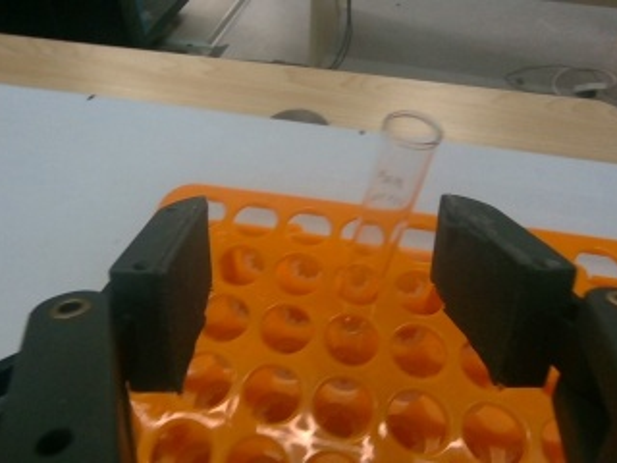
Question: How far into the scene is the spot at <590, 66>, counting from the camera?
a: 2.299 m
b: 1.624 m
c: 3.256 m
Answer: b

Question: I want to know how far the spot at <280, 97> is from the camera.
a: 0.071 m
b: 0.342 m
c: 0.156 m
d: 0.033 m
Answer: b

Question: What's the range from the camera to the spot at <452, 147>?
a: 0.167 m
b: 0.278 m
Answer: b

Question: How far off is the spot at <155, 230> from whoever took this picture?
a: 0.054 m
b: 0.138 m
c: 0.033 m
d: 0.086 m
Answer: d

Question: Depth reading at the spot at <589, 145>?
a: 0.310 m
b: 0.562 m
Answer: a

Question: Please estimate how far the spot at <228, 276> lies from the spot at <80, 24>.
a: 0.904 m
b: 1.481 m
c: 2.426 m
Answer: b

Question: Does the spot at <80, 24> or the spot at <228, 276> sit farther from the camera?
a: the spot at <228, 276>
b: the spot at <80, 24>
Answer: b

